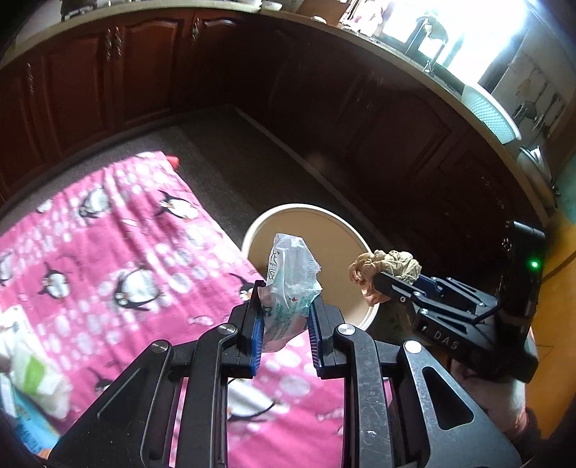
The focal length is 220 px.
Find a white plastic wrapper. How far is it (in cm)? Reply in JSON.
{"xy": [292, 286], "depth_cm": 10.6}
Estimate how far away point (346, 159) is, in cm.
99.8
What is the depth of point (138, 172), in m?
0.247
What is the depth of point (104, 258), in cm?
18.0
